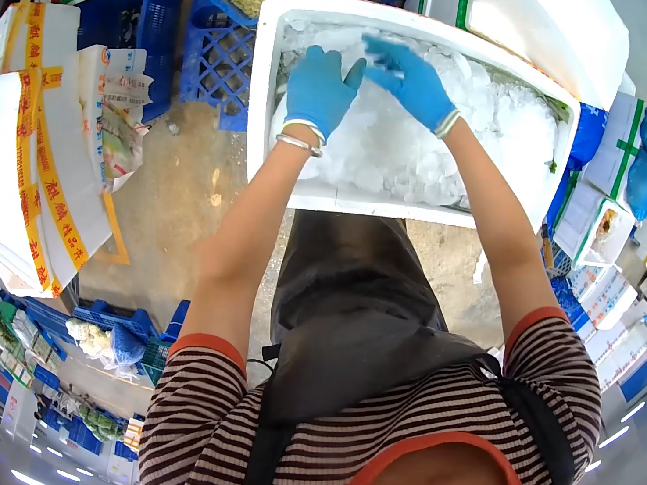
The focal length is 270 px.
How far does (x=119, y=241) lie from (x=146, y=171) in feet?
1.96

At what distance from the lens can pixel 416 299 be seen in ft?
1.70

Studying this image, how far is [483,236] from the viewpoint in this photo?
342 millimetres

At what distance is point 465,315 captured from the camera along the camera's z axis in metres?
2.01

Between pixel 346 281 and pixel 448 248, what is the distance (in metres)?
1.25

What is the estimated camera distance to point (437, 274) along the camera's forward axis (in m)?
1.68

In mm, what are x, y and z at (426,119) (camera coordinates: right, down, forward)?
(132, -159, 305)

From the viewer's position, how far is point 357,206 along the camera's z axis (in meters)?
0.51

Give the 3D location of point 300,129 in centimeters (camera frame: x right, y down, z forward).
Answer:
(-2.9, -13.8, 31.0)

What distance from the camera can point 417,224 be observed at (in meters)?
1.44

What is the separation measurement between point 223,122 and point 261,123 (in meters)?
0.72

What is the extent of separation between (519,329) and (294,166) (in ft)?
1.07

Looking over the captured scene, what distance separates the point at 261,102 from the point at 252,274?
0.28 meters

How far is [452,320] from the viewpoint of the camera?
2.08 meters

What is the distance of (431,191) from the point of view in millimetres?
501

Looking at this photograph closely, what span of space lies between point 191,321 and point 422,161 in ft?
1.44

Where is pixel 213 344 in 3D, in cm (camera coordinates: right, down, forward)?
(-10.3, 9.4, 22.3)

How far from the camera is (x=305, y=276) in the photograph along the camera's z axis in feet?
1.88
